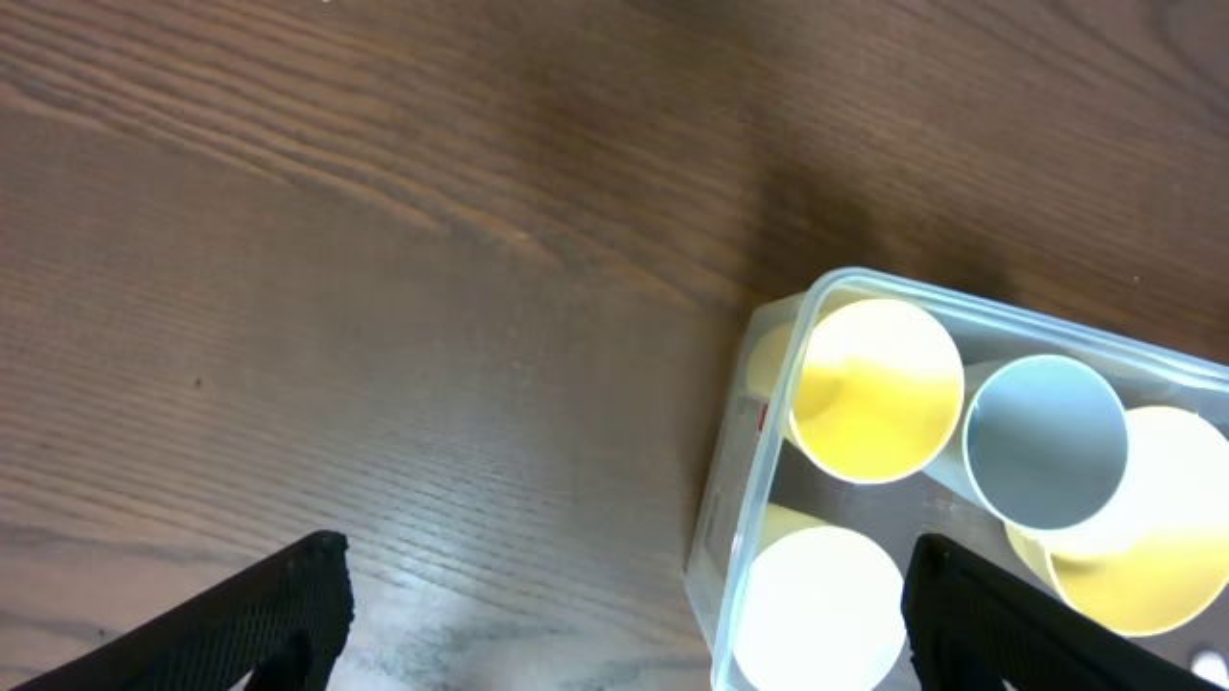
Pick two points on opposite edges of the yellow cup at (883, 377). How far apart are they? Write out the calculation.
Actual span ≈ 7.9 cm
Edge pixels: (858, 483), (901, 302)
Span in pixels = √((901 - 858)² + (483 - 302)²) = 186 px
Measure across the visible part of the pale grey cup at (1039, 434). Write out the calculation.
Actual span ≈ 7.7 cm
Edge pixels: (1005, 519), (1070, 359)
Span in pixels = √((1070 - 1005)² + (519 - 359)²) = 173 px
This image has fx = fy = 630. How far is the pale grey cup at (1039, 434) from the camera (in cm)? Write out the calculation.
Distance = focal length · actual span / span in pixels = 630 · 7.7 / 173 = 28.0 cm
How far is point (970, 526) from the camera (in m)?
0.36
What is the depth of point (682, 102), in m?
0.33
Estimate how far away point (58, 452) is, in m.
0.29
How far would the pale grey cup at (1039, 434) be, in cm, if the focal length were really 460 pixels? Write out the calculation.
Distance = focal length · actual span / span in pixels = 460 · 7.7 / 173 = 20.5 cm
